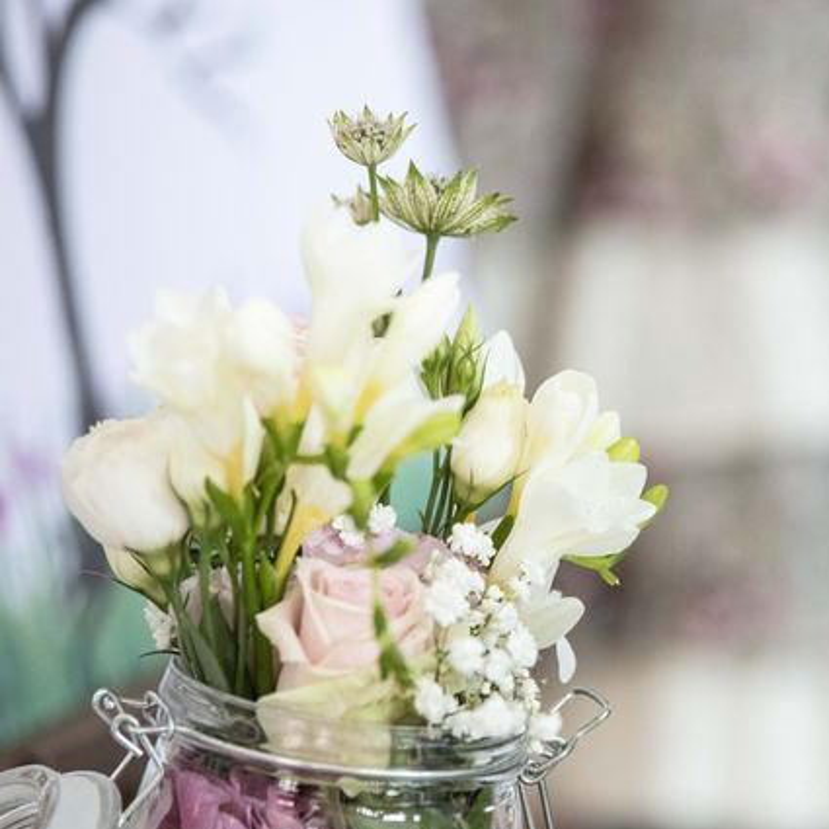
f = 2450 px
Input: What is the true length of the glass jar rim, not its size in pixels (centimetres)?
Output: 8.9
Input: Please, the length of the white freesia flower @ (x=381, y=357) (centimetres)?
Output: 4.7
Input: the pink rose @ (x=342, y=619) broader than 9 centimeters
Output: No.
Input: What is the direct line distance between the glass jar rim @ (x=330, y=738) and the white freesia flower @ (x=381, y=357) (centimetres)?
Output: 9.5
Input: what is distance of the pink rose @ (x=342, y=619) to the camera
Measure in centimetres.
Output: 59.5
